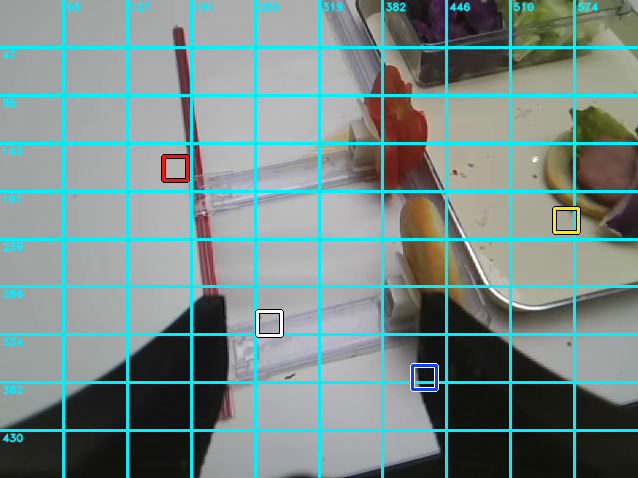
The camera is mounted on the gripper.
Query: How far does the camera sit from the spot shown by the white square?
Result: Approximately 33.9 centimeters.
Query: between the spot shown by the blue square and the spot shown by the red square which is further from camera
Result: The spot shown by the red square.
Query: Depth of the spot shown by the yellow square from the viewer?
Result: Approximately 37.3 centimeters.
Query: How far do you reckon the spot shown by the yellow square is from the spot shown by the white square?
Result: Approximately 23.5 centimeters.
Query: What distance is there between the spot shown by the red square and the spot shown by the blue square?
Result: Approximately 34.7 centimeters.
